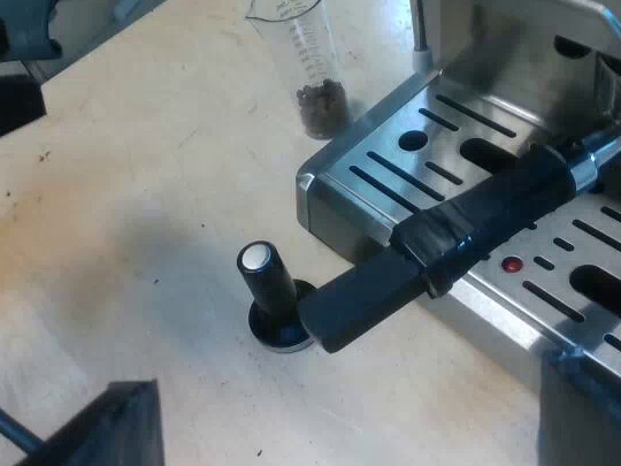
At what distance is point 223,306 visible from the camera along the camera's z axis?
47.6 cm

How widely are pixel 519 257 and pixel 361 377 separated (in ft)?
0.386

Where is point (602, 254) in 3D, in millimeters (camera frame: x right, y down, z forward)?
(152, 11, 364)

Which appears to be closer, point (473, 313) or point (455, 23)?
point (473, 313)

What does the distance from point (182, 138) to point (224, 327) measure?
201 millimetres

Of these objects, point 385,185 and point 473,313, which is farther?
point 385,185

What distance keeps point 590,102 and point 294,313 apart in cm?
21.0

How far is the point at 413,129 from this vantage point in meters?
0.455

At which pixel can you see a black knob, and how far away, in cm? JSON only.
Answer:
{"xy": [269, 298], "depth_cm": 41.8}

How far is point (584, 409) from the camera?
94 mm

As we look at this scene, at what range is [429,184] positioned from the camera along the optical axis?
0.422 m

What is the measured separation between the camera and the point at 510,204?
0.269 metres

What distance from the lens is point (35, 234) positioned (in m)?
0.568

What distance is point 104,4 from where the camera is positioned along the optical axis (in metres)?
2.068

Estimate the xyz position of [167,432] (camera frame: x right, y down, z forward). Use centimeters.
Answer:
(-8.6, 12.1, 42.7)

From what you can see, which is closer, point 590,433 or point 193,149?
point 590,433

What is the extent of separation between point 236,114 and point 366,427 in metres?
0.308

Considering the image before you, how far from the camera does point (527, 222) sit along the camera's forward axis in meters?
0.273
